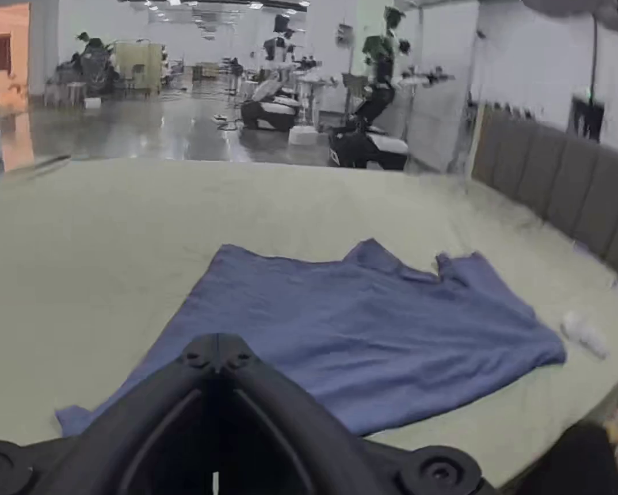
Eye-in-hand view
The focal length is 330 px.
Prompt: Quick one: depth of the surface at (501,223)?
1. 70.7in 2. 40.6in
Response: 2

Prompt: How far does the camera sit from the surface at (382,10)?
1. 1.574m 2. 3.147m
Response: 2

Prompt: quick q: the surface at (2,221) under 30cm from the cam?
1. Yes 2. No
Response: 2

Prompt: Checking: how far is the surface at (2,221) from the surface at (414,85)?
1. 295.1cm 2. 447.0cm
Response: 1

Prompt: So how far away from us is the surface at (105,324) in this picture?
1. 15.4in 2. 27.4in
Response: 1

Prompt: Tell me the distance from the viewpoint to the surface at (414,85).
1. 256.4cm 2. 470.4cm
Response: 1

